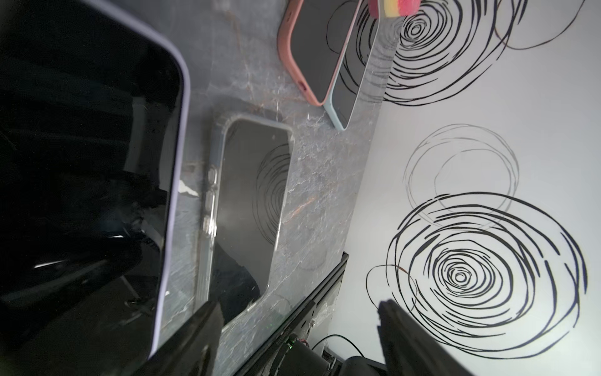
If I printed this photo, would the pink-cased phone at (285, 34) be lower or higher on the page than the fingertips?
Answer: Higher
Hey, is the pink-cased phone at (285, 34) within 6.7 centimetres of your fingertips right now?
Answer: No
